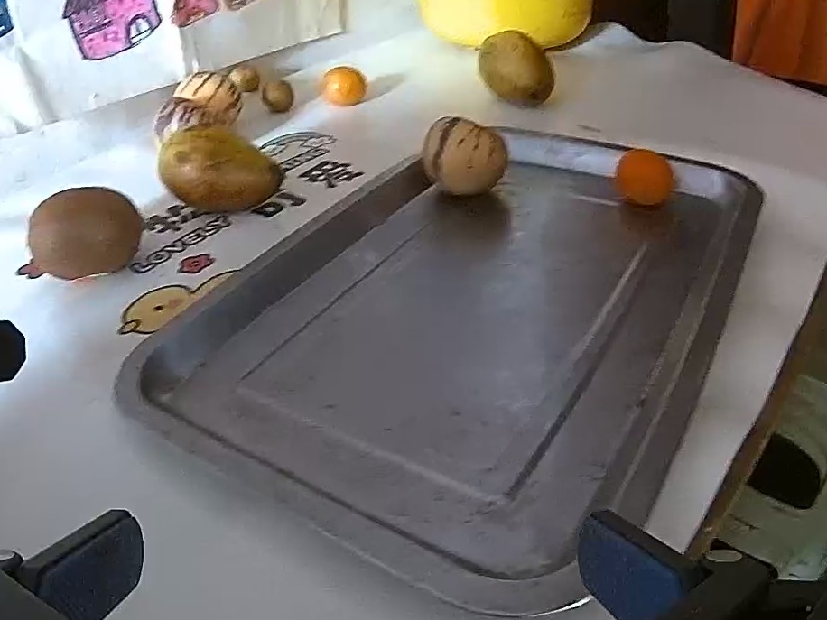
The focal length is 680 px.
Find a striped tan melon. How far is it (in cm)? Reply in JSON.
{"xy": [464, 153], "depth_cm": 33.7}
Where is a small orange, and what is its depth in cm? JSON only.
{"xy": [643, 175], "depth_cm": 32.0}
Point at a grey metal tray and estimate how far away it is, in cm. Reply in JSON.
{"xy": [442, 383], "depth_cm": 25.0}
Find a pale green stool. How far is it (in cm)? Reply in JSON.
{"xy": [821, 427], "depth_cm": 61.0}
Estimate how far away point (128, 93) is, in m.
0.476
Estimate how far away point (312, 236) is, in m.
0.324
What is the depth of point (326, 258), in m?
0.325
